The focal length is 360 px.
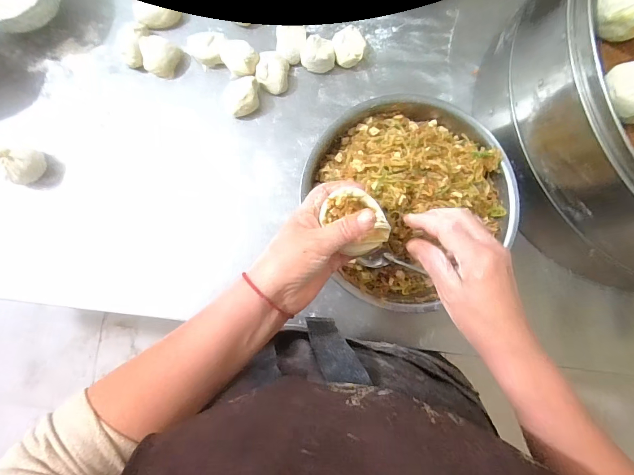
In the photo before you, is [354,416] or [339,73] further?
[339,73]

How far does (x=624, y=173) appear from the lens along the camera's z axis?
1.090ft

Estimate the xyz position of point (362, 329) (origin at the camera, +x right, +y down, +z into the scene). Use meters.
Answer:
(0.064, 0.128, 0.498)

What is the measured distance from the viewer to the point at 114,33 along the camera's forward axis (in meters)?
0.52

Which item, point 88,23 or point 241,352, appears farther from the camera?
point 88,23

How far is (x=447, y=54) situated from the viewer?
1.766 ft

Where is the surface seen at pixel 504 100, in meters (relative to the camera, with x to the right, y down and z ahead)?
(0.238, -0.174, 0.453)

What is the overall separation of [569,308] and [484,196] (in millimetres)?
237

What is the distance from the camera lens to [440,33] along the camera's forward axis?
0.54 metres

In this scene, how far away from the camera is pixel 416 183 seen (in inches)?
16.36

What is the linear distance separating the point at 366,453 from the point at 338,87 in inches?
18.71

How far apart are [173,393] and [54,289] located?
12.24 inches

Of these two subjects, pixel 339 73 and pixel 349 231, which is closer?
pixel 349 231

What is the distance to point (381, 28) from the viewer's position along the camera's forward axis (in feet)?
1.76

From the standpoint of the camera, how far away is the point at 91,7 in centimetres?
52.3

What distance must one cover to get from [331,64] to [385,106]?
123mm

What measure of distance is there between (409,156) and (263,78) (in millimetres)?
237

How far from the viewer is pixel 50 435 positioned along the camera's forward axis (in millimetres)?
254

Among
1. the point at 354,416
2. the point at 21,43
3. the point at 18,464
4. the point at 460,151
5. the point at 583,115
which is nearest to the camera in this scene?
the point at 354,416

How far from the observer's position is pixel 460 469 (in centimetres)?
18.5

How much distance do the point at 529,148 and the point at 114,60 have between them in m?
0.56

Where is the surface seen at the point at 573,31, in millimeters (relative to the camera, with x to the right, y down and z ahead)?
(246, -198, 343)

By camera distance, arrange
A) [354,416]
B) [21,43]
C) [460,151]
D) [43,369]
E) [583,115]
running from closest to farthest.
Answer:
[354,416], [583,115], [460,151], [21,43], [43,369]
